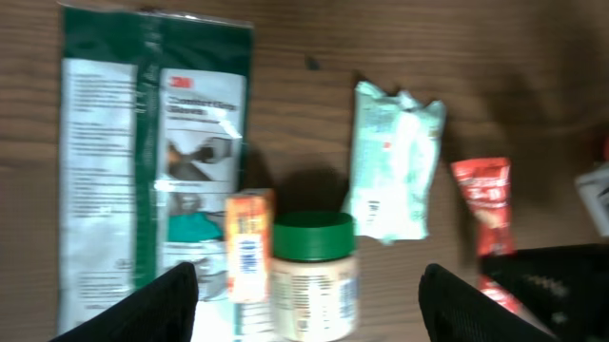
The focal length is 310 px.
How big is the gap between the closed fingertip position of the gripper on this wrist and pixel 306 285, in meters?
0.121

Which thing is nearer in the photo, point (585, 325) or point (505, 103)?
point (585, 325)

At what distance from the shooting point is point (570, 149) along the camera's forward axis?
321mm

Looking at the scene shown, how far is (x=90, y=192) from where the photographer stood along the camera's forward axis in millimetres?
229

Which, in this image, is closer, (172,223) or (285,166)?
(172,223)

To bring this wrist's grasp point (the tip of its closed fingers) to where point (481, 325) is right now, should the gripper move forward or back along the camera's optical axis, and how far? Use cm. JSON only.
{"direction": "back", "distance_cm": 3.1}

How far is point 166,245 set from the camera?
9.25 inches

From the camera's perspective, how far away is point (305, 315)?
0.687 ft

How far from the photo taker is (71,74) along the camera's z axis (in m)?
0.225

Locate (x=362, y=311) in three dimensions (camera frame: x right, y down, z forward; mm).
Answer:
(52, 131, 288)

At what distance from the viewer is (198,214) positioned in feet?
0.774

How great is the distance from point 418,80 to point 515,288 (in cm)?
18.9

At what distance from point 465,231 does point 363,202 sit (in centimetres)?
12.5

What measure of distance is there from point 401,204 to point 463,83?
135 millimetres

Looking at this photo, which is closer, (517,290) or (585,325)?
(585,325)

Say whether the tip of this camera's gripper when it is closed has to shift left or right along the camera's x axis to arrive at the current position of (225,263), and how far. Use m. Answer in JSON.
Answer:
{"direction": "left", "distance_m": 0.063}

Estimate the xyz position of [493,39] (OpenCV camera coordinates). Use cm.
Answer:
(18.0, -12.8, 29.6)

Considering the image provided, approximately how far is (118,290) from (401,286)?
242 mm

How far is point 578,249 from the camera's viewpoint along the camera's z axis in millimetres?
216

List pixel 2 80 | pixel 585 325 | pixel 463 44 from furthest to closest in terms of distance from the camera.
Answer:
1. pixel 463 44
2. pixel 2 80
3. pixel 585 325

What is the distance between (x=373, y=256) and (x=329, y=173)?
89mm

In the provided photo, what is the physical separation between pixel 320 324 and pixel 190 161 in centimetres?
15.0

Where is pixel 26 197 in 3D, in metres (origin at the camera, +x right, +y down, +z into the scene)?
(-0.210, 0.019, 0.229)

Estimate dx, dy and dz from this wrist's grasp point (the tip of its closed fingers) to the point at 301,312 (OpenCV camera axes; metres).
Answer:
(-0.003, 0.062, 0.115)

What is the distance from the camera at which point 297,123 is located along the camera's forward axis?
10.42 inches

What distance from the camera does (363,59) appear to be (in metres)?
0.272

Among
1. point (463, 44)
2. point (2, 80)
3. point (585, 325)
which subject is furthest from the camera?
point (463, 44)
